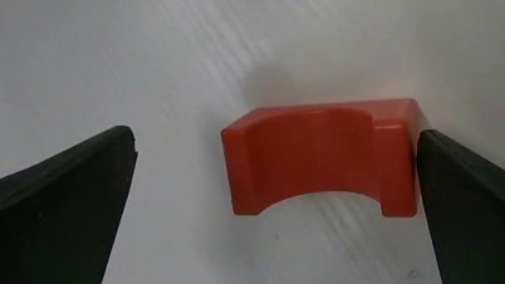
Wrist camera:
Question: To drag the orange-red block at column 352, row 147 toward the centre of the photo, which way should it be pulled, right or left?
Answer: Left

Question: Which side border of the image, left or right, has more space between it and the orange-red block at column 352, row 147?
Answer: Left

